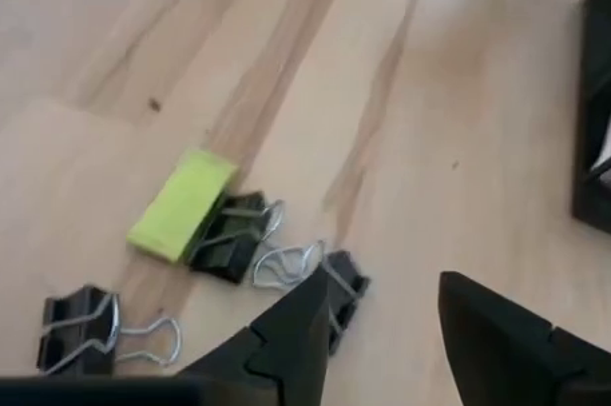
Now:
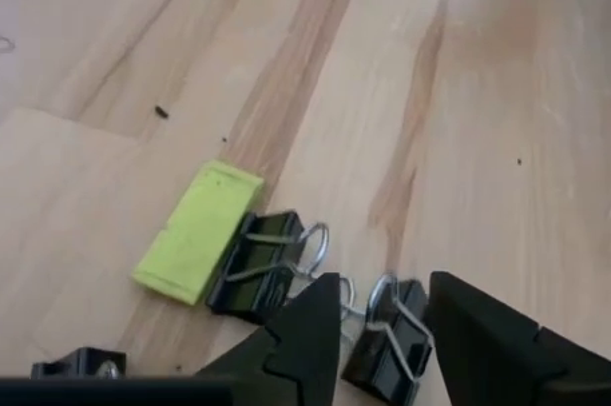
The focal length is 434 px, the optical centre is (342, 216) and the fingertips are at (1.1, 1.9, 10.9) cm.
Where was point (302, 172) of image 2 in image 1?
[272, 162]
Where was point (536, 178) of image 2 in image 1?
[468, 180]
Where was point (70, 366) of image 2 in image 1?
[76, 302]
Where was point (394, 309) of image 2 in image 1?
[325, 272]
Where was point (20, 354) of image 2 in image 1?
[35, 292]
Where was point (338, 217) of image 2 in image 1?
[299, 198]
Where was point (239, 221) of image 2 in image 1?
[216, 198]
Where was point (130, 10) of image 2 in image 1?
[133, 14]
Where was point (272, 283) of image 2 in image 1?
[240, 246]
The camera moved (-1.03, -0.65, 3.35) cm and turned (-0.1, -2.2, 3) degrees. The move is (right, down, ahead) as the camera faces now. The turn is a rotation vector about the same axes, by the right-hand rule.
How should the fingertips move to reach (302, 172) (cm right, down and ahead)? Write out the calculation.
In image 1: (272, 162)
Lens distortion: small
Without the rotation = (272, 162) rotated by (0.1, 2.2, -3) degrees = (286, 165)
Parallax in x = 286 - 302 = -16 px
Pixels from centre = 286 - 342 = -56 px
Depth = (focal length * move right - pixels from centre * move ahead) / parallax = (434 * (-1.03) - (-56) * 3.35) / (-16) = (-447.02 - (-187.6)) / (-16) = -259.42 / (-16) = 16.2 cm
Right of the camera = (x - centre x) * depth / focal length = (302 - 342) * 16.2 / 434 = -1.5 cm
Down from the camera = (y - centre y) * depth / focal length = (172 - 216) * 16.2 / 434 = -1.6 cm
Offset = (right, down, depth) - fingertips = (-1.5, -1.6, 16.2) - (1.1, 1.9, 10.9) = (-2.6, -3.5, 5.3) cm
Between the fingers? no
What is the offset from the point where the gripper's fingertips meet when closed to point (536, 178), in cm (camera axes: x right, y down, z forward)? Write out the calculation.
In image 1: (468, 180)
Lens distortion: small
Without the rotation = (468, 180) rotated by (0.1, 2.2, -3) degrees = (484, 172)
Parallax in x = 484 - 536 = -52 px
Pixels from centre = 484 - 342 = 142 px
Depth = (focal length * move right - pixels from centre * move ahead) / parallax = (434 * (-1.03) - 142 * 3.35) / (-52) = (-447.02 - 475.7) / (-52) = -922.72 / (-52) = 17.7 cm
Right of the camera = (x - centre x) * depth / focal length = (536 - 342) * 17.7 / 434 = 7.9 cm
Down from the camera = (y - centre y) * depth / focal length = (178 - 216) * 17.7 / 434 = -1.5 cm
Offset = (right, down, depth) - fingertips = (7.9, -1.5, 17.7) - (1.1, 1.9, 10.9) = (6.8, -3.4, 6.8) cm
Between the fingers? no
